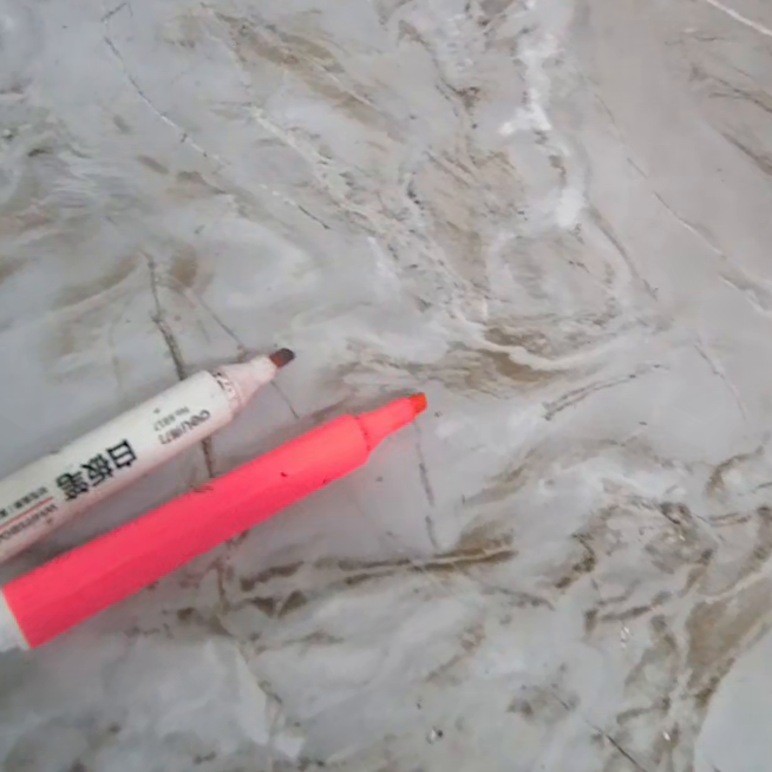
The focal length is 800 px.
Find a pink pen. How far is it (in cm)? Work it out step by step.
Position in the image: (204, 527)
Endpoints: (14, 619), (425, 398)
Span in pixels = √((425 − 14)² + (619 − 398)²) = 467 px
Real span ≈ 11.6 cm
Depth = focal length × real span / span in pixels = 800 × 11.6 / 467 = 19.9 cm
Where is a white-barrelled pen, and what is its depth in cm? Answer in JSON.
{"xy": [21, 509], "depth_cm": 18.9}
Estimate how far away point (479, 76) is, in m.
0.33
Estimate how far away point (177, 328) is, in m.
0.24
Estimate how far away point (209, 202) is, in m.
0.26
